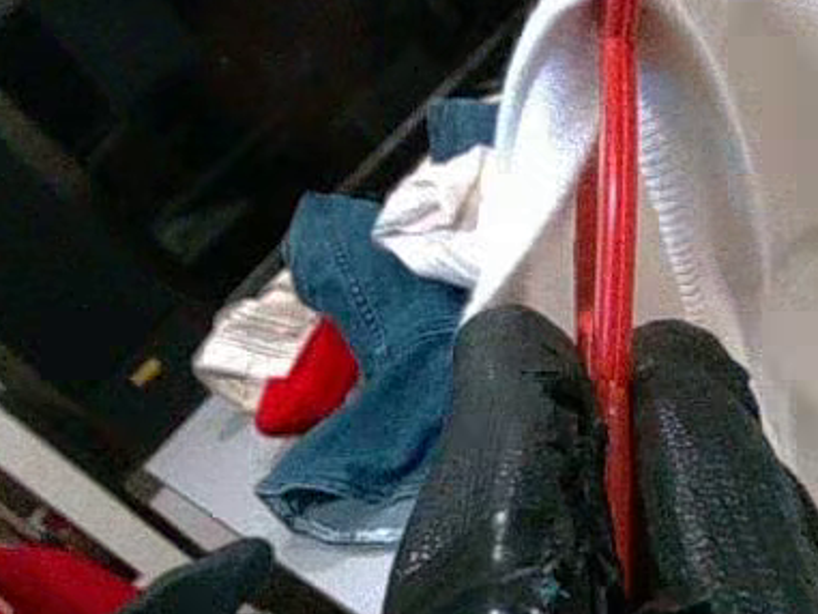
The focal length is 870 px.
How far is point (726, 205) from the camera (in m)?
0.116
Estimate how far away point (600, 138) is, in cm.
9.7
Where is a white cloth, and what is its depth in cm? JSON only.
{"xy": [428, 217], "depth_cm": 56.0}
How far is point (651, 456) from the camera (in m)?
0.071
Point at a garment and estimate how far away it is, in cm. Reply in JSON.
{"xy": [346, 481], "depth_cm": 52.8}
